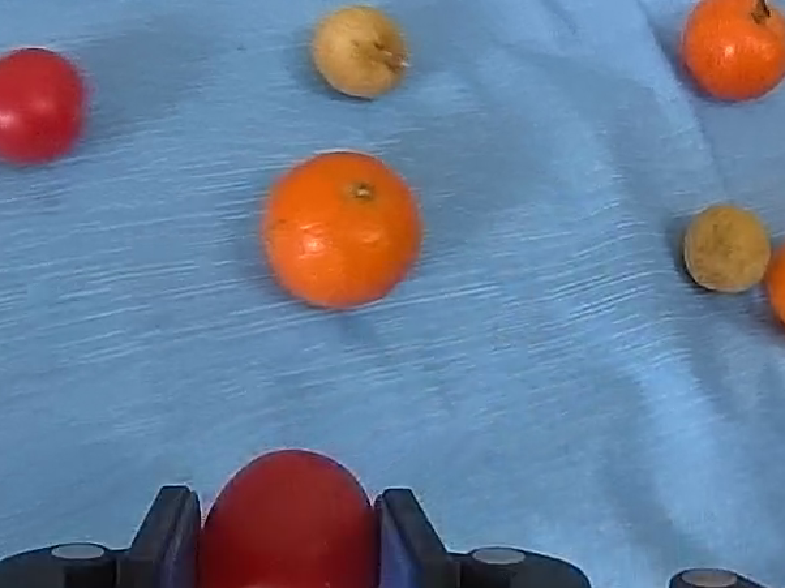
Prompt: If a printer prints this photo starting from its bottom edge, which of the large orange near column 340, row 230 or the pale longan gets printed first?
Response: the large orange

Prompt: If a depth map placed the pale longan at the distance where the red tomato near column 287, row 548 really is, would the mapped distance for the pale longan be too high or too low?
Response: too low

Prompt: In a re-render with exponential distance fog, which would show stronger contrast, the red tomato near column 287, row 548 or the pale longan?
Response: the red tomato

